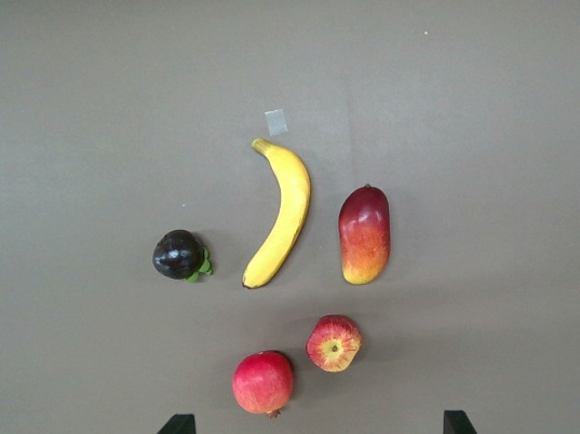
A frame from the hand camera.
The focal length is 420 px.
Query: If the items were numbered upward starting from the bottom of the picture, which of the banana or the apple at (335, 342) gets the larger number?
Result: The banana
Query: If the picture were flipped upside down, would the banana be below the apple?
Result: Yes
